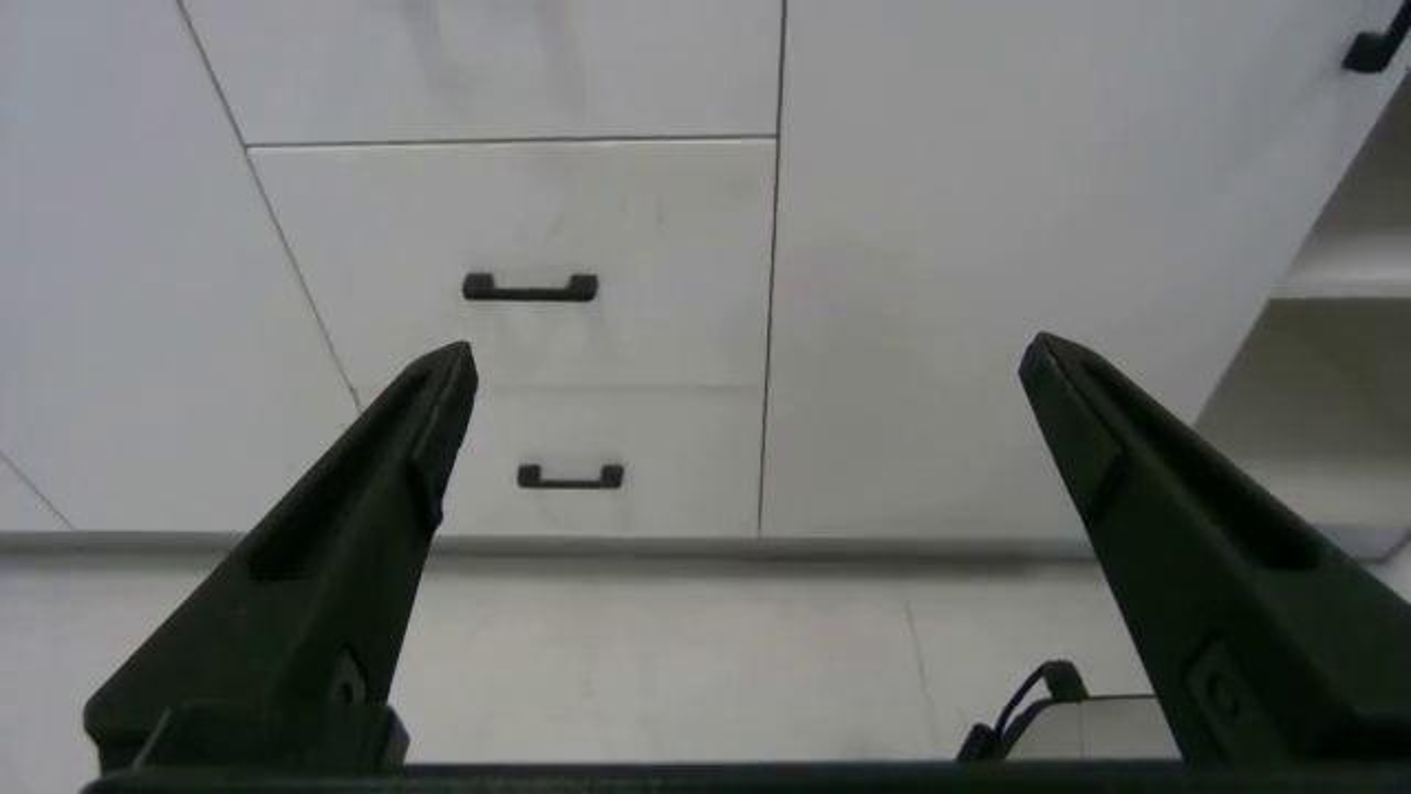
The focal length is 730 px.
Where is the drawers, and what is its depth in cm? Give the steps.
Location: (530, 263)
Edge pixels: (305, 273), (768, 264)
Span in the image = √((768 - 305)² + (273 - 264)²) = 463 px
Physical span ≈ 36.3 cm
Depth = focal length · physical span / span in the image = 730 · 36.3 / 463 = 57.2 cm
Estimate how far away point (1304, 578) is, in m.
0.079
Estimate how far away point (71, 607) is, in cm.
82.3
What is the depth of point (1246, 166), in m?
0.496
